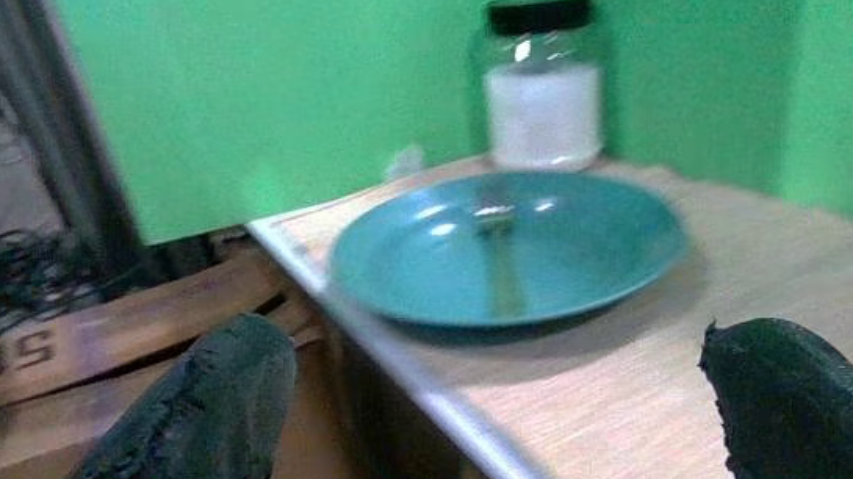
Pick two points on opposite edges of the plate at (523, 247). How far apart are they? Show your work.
Actual size ≈ 20.6 cm
Endpoints: (331, 268), (681, 230)
Apparent size = √((681 − 331)² + (268 − 230)²) = 352 px
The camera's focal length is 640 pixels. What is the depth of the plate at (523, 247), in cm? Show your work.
Distance from the camera = focal length × actual size / apparent size = 640 × 20.6 / 352 = 37.5 cm
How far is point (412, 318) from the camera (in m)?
0.315
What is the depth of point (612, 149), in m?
0.583
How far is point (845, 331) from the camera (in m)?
0.306
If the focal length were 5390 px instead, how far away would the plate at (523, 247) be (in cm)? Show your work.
Distance from the camera = focal length × actual size / apparent size = 5390 × 20.6 / 352 = 315.4 cm
